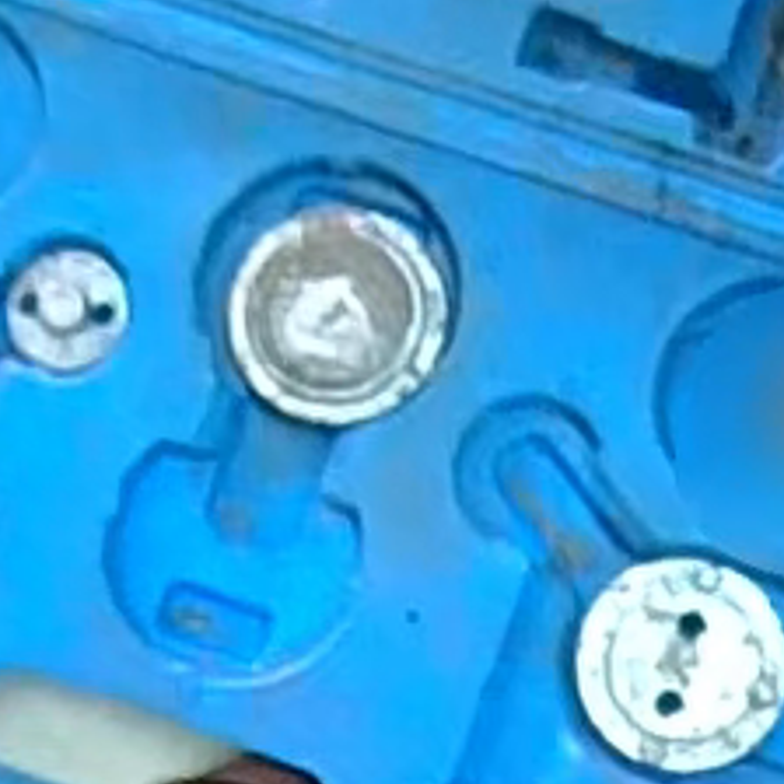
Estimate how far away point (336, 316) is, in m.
0.482
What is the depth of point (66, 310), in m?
0.497
